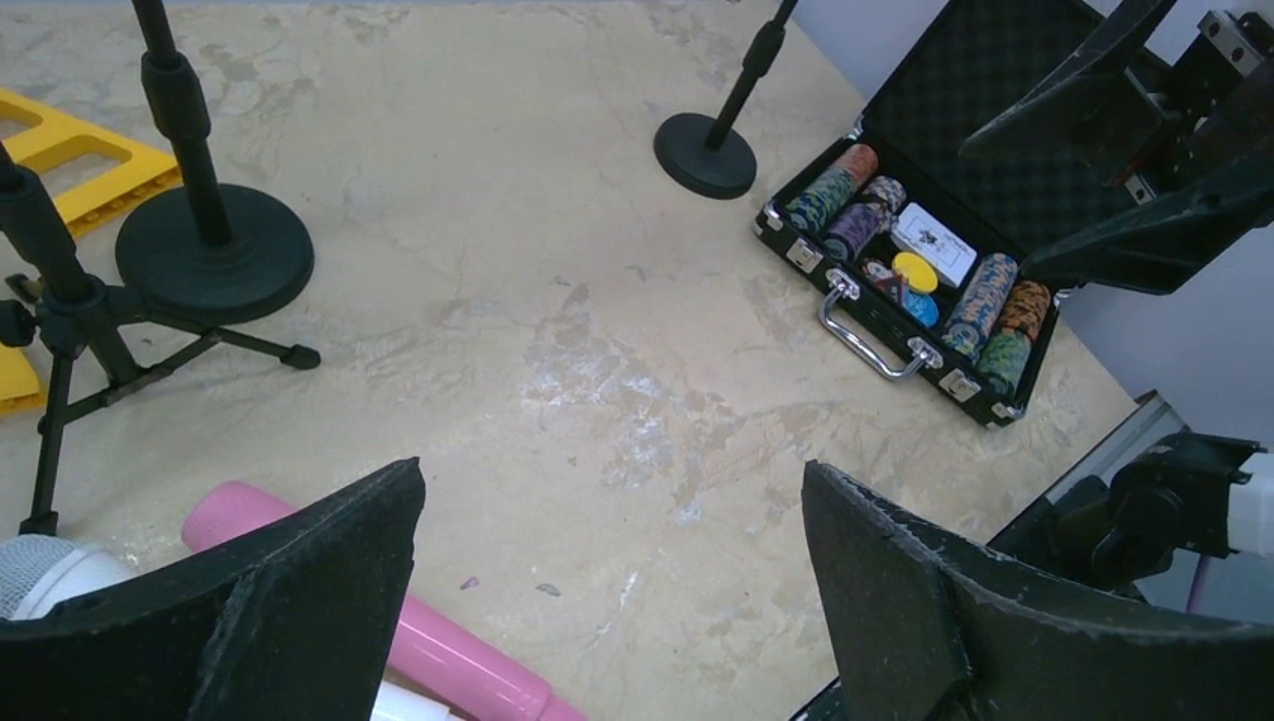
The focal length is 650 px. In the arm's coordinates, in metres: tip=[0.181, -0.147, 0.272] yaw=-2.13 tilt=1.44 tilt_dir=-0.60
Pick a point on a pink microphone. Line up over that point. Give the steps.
Pink microphone: pixel (439, 654)
Going straight down, the gripper lands at: (482, 653)
Gap right in the image: about -0.022 m
Gap up in the image: about -0.002 m
Image right, in the arm's axes = (cos(yaw), sin(yaw)) = (cos(-2.13), sin(-2.13)) = (-0.531, -0.848)
Image up, in the arm's axes = (-sin(yaw), cos(yaw)) = (0.848, -0.531)
Move = gap right * image right + gap up * image up = -0.022 * (-0.531, -0.848) + (-0.002) * (0.848, -0.531) = (0.010, 0.020) m
Goal = tip + move = (0.181, -0.147) + (0.010, 0.020) = (0.191, -0.127) m
Length of the move = sqrt(0.010^2 + 0.020^2) = 0.022 m
Lined up before moving (within 0.02 m)? 0.022 >= 0.02, so no
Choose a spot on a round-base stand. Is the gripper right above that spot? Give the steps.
Round-base stand: pixel (223, 284)
Going straight down, the gripper lands at: (482, 653)
Gap right in the image: about -0.189 m
Gap up in the image: about 0.205 m
Image right, in the arm's axes = (cos(yaw), sin(yaw)) = (cos(-2.13), sin(-2.13)) = (-0.531, -0.848)
Image up, in the arm's axes = (-sin(yaw), cos(yaw)) = (0.848, -0.531)
Move = gap right * image right + gap up * image up = -0.189 * (-0.531, -0.848) + 0.205 * (0.848, -0.531) = (0.274, 0.051) m
Goal = tip + move = (0.181, -0.147) + (0.274, 0.051) = (0.455, -0.096) m
Length of the move = sqrt(0.274^2 + 0.051^2) = 0.279 m
Lined up (within 0.02 m)? 0.279 >= 0.02, so no
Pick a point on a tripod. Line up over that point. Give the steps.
Tripod: pixel (81, 314)
Going straight down, the gripper lands at: (482, 653)
Gap right in the image: about -0.205 m
Gap up in the image: about 0.119 m
Image right, in the arm's axes = (cos(yaw), sin(yaw)) = (cos(-2.13), sin(-2.13)) = (-0.531, -0.848)
Image up, in the arm's axes = (-sin(yaw), cos(yaw)) = (0.848, -0.531)
Move = gap right * image right + gap up * image up = -0.205 * (-0.531, -0.848) + 0.119 * (0.848, -0.531) = (0.210, 0.111) m
Goal = tip + move = (0.181, -0.147) + (0.210, 0.111) = (0.391, -0.036) m
Length of the move = sqrt(0.210^2 + 0.111^2) = 0.238 m
Lined up before moving (within 0.02 m)? 0.238 >= 0.02, so no
